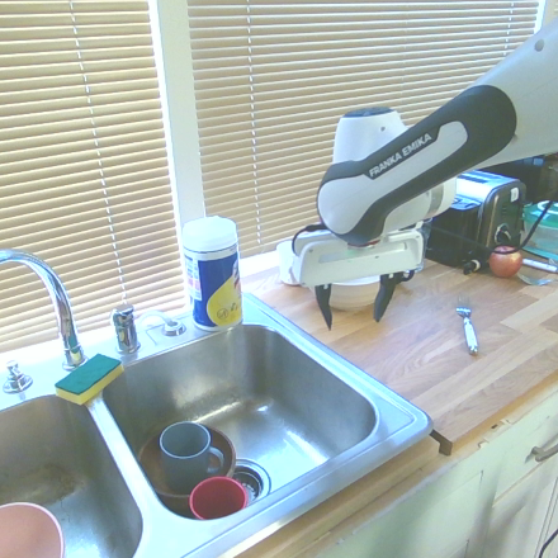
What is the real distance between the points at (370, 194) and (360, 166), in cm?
3.2
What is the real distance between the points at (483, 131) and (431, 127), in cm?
4.9
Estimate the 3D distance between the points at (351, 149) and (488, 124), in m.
0.240
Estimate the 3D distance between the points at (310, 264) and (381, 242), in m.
0.111
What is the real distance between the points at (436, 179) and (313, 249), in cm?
27.1
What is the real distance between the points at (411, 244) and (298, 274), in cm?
17.8
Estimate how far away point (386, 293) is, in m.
0.806
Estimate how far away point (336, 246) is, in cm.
73.6
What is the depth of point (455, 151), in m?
0.454
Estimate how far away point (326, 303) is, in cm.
79.1
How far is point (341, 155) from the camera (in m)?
0.670
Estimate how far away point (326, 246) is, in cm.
73.2
